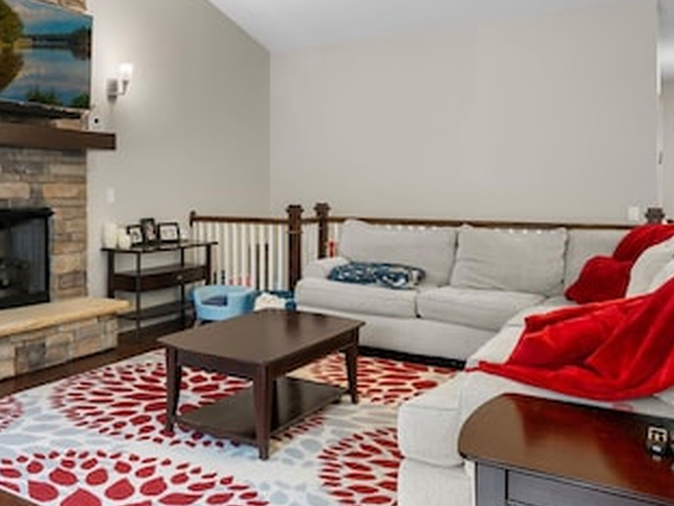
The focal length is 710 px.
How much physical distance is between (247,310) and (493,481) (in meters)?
3.91

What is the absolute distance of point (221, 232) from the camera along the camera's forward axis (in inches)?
240

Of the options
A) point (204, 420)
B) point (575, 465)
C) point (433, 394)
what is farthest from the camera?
point (204, 420)

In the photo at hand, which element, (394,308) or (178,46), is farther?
(178,46)

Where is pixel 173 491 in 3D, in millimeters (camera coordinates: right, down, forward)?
(-630, 906, 2718)

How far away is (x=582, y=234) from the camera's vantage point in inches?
202

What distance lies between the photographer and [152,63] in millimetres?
5594

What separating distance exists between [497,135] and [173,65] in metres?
2.83

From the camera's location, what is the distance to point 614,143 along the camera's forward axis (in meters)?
6.00

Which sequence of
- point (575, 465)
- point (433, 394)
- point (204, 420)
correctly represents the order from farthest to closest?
point (204, 420)
point (433, 394)
point (575, 465)

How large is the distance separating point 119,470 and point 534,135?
460 centimetres

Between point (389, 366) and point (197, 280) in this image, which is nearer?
point (389, 366)

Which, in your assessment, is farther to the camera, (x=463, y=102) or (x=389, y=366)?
(x=463, y=102)

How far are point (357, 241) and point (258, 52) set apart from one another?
2.56m

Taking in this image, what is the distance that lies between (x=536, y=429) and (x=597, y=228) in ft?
12.9

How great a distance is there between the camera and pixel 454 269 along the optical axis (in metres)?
5.22

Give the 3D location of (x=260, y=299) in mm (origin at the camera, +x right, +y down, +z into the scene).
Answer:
(-603, 348, 5447)

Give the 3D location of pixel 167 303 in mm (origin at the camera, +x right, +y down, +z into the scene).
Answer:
(-1413, 420, 5785)

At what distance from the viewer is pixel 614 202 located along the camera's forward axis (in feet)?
19.8

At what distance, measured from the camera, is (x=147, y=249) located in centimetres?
528

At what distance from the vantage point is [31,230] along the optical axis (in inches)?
185

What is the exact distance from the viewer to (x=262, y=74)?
23.3ft

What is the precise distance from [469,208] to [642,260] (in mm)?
2793
